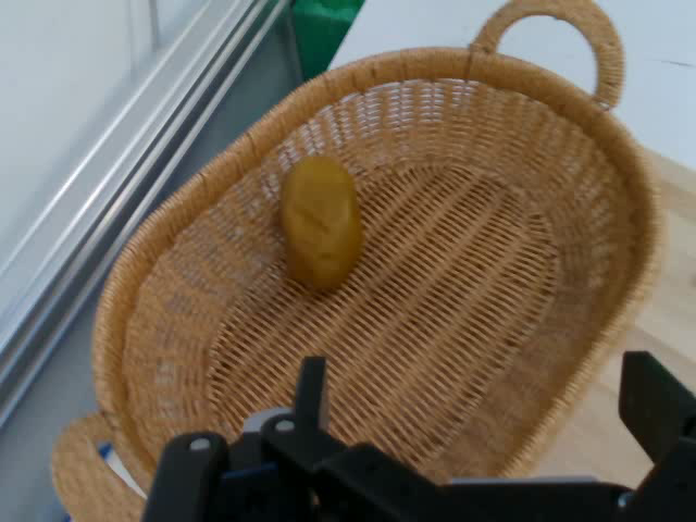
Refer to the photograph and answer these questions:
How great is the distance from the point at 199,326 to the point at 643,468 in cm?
27.9

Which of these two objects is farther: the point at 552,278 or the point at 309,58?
the point at 309,58

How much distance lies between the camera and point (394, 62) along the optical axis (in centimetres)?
46.4

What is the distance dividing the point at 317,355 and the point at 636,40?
394mm

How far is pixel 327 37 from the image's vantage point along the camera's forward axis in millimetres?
817

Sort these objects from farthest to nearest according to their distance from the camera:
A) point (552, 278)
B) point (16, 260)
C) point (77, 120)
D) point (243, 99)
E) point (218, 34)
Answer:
point (243, 99) → point (218, 34) → point (77, 120) → point (16, 260) → point (552, 278)

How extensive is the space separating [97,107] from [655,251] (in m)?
0.51

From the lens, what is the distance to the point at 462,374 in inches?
15.88

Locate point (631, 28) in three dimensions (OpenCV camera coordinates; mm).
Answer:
(246, -202, 577)

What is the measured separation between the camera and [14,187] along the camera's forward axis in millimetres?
562

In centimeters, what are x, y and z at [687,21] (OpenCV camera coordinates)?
(29.4, -20.8, 57.5)

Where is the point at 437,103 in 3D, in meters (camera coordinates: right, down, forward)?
(0.066, -0.116, 0.488)

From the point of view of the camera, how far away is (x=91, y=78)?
62.3 centimetres

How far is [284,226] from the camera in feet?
1.39

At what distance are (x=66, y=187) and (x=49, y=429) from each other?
0.23 m

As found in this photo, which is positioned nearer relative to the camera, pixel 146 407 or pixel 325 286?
pixel 146 407

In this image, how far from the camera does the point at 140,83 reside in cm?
65.8

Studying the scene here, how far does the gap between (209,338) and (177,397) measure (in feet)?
0.15

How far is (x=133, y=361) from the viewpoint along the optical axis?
390 mm

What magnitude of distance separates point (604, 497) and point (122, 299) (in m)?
0.33

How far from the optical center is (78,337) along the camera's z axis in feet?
2.00

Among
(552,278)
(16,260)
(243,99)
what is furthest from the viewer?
(243,99)

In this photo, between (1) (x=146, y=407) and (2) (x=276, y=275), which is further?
(2) (x=276, y=275)
